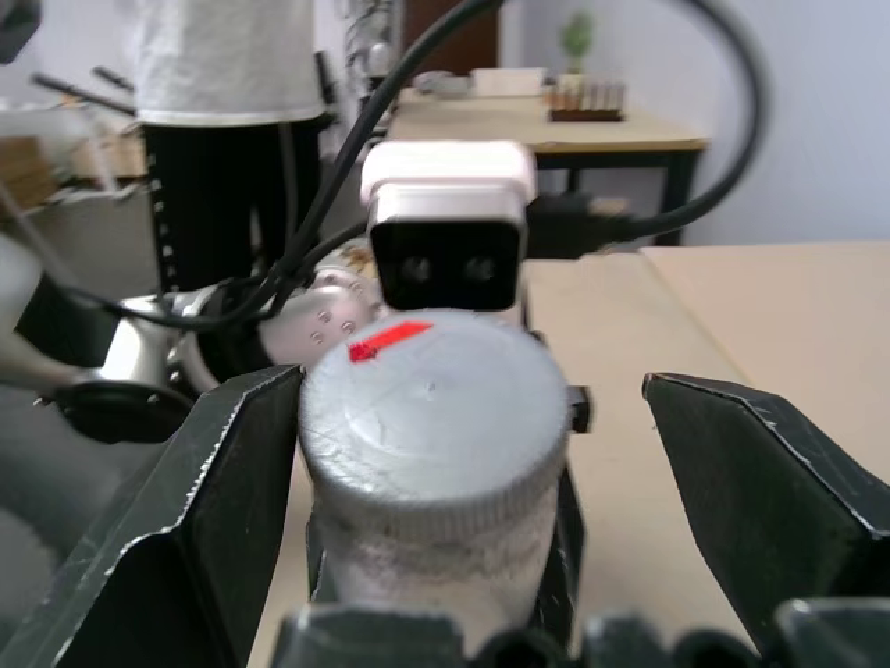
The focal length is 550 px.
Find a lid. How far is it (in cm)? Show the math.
Pixel: (434, 434)
Edge pixels: (299, 425), (568, 425)
Size in pixels = 568 - 299 = 269 px
Actual size: about 4.3 cm
Distance = focal length * actual size / size in pixels = 550 * 4.3 / 269 = 8.8 cm
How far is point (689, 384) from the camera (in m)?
0.088
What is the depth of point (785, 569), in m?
0.067
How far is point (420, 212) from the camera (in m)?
0.141
